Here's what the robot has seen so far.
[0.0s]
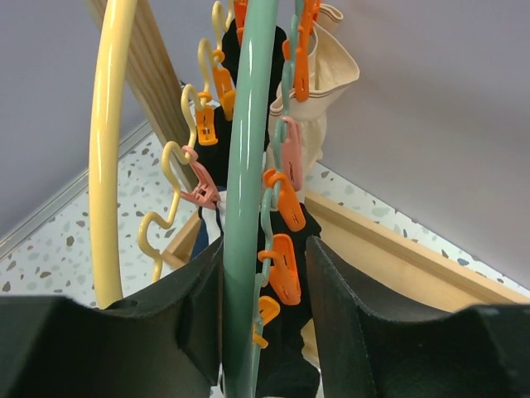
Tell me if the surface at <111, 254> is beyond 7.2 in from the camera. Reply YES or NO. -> NO.
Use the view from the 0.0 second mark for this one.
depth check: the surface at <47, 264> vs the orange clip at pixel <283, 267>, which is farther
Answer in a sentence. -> Comparing the orange clip at pixel <283, 267> and the surface at <47, 264>, the more distant object is the surface at <47, 264>.
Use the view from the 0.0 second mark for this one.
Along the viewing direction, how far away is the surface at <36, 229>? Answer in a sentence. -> The distance between the camera and the surface at <36, 229> comes out to 25.2 in.
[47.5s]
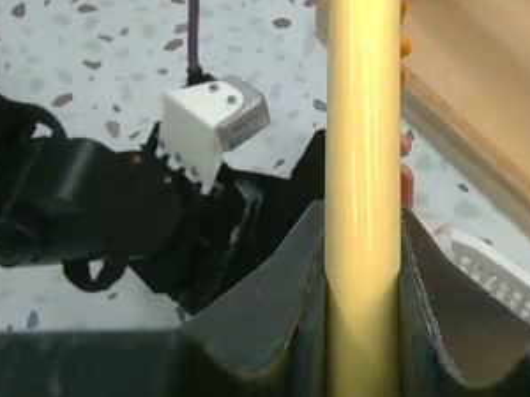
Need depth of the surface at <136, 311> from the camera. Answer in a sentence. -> Measured from the camera, the surface at <136, 311> is 23.6 in away.
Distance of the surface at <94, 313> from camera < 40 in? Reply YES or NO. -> YES.
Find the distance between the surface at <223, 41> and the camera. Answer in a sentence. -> The surface at <223, 41> sits 28.1 in from the camera.
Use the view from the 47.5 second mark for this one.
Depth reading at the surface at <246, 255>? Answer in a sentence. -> The surface at <246, 255> has a depth from the camera of 19.1 in.
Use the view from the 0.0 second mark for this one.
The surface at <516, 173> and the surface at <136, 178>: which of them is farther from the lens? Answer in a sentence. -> Between the surface at <516, 173> and the surface at <136, 178>, the more distant from the lens is the surface at <136, 178>.
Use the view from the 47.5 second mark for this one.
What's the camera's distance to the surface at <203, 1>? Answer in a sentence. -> The camera sees the surface at <203, 1> at a depth of 29.0 in.
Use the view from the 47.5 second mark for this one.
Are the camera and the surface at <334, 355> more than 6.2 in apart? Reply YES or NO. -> NO.
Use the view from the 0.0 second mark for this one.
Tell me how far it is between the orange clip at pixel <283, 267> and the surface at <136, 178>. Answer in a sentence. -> The straight-line distance between the orange clip at pixel <283, 267> and the surface at <136, 178> is 22.0 in.
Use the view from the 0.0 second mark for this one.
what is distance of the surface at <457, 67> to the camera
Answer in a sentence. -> Measured from the camera, the surface at <457, 67> is 13.8 in away.
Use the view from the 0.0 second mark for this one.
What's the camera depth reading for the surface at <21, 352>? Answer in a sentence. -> The surface at <21, 352> appears at a camera distance of 1.2 in.
